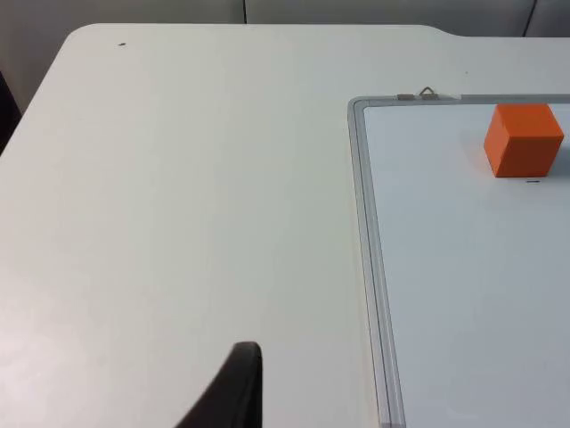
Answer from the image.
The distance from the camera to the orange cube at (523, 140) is 49.5 cm.
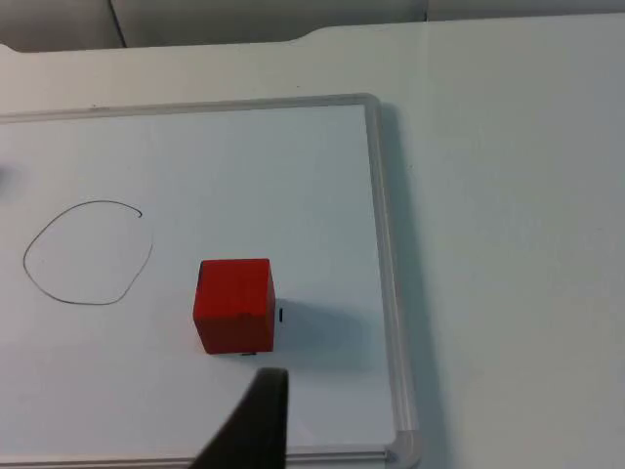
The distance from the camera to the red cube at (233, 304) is 40.1 cm.
